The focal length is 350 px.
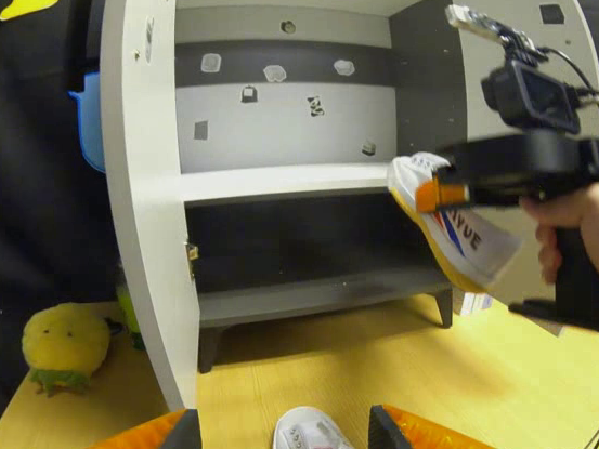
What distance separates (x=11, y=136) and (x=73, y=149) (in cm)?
19.1

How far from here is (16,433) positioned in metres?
0.27

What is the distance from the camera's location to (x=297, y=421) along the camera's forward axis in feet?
1.14

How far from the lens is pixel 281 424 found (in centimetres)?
35.3

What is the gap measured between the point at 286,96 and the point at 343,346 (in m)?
0.58

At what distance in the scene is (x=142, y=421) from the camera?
0.36 meters

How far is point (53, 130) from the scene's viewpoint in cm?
62.5

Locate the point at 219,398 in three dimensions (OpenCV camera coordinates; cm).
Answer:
(-11.3, 28.5, 43.1)

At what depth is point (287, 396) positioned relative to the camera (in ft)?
1.45

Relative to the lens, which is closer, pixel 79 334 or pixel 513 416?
pixel 513 416

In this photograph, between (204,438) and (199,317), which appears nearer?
(204,438)

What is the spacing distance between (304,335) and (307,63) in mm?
637

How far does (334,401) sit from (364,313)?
0.888 feet

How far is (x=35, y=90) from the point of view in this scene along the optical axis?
0.58m

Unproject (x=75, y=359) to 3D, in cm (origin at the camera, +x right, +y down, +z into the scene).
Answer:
(-33.6, 22.6, 40.2)

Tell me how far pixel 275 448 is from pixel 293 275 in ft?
1.12

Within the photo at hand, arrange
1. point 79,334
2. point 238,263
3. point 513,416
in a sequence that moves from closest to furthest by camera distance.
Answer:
point 513,416 → point 79,334 → point 238,263

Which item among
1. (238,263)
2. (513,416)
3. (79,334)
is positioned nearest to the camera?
(513,416)

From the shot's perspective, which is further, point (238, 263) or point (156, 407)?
point (238, 263)

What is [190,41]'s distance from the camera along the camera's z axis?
2.039 ft

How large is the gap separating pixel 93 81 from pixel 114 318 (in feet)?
1.97

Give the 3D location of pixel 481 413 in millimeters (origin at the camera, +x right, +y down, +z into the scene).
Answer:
(261, 291, 365)

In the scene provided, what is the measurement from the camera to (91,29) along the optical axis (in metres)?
0.58
